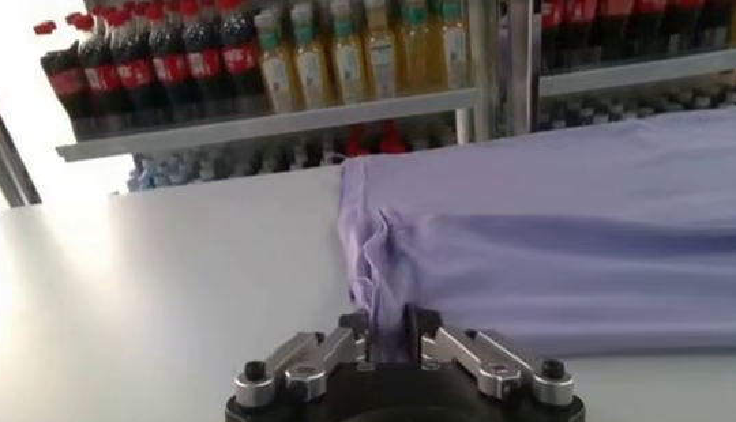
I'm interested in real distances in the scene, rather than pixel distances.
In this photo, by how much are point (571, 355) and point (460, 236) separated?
0.098m

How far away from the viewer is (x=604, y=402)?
0.597 ft

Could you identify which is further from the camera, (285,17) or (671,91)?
(671,91)

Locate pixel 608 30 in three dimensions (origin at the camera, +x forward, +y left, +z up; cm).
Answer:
(90.6, -48.3, 36.2)

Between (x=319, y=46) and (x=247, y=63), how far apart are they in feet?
0.481

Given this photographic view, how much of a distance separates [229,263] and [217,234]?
0.149 ft

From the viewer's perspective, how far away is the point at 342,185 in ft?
1.261

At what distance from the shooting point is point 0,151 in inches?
62.47

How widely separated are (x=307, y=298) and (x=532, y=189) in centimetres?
19.2

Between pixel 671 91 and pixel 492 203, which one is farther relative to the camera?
pixel 671 91

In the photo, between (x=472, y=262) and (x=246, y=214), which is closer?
(x=472, y=262)

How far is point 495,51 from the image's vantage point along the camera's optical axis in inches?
32.93

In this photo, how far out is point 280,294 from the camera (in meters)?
0.269

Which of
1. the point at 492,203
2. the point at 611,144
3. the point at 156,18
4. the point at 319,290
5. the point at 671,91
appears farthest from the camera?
the point at 671,91

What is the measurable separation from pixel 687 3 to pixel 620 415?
100.9 cm

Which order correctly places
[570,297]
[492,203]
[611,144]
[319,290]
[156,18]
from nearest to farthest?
[570,297] → [319,290] → [492,203] → [611,144] → [156,18]

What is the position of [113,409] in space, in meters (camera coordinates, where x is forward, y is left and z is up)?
(0.206, 0.119, -0.093)

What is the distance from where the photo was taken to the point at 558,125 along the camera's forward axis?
109.9cm

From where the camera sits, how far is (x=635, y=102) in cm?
116.9

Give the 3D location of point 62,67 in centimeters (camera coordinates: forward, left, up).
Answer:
(86.7, 60.1, 28.1)

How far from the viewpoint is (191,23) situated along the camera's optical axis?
2.808ft

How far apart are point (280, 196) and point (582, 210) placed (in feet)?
0.779

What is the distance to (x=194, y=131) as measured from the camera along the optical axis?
3.005 ft
